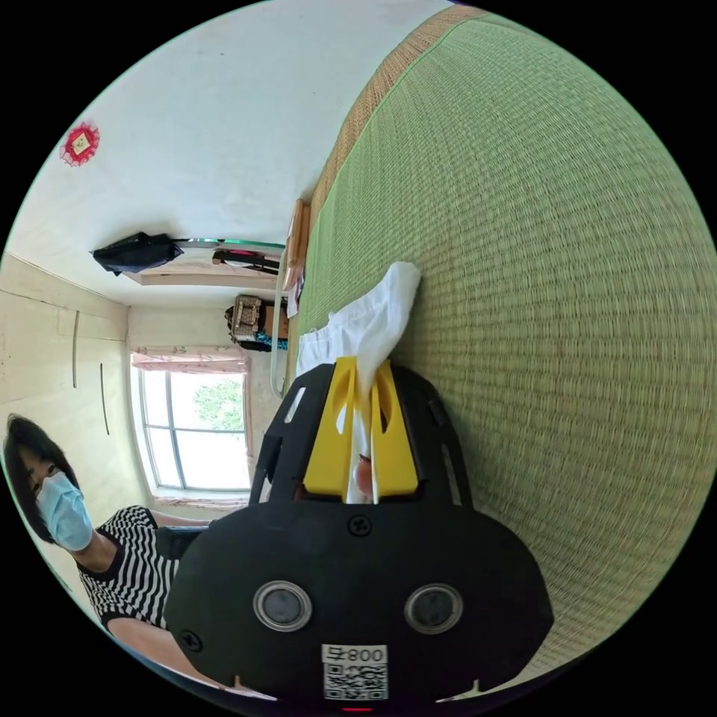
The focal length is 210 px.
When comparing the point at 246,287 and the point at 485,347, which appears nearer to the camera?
the point at 485,347

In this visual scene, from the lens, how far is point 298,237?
0.681 metres

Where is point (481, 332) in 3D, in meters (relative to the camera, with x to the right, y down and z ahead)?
(0.061, -0.017, 0.095)

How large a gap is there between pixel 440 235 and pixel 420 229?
1.02 inches

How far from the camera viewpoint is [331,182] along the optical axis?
1.378ft

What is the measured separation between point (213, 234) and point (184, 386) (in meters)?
2.529

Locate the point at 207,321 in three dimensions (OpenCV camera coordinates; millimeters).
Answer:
(-2063, -606, 2353)

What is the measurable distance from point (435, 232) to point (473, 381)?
0.336 feet

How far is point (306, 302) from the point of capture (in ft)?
2.026

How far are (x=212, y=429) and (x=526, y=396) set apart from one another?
3.568m

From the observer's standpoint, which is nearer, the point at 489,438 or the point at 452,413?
the point at 489,438

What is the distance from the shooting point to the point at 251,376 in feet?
8.706

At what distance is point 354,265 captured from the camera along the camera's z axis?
0.259 m

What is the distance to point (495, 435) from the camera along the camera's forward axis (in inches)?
3.33

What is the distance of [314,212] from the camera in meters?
0.609

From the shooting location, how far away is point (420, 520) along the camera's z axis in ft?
0.149

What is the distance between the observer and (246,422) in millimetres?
2711

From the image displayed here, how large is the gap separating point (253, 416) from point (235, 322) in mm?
1424

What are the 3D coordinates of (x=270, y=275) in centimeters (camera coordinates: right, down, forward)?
(-82.1, -82.5, 171.6)

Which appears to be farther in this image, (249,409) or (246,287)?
(249,409)

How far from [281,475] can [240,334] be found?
7.671 feet

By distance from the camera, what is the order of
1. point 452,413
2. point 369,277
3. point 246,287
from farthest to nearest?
1. point 246,287
2. point 369,277
3. point 452,413

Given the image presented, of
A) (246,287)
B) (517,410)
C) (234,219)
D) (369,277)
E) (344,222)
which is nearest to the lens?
(517,410)
